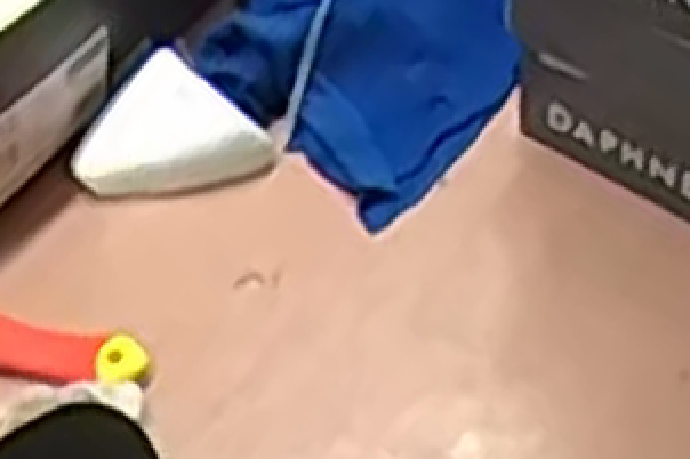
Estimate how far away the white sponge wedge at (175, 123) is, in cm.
79.2
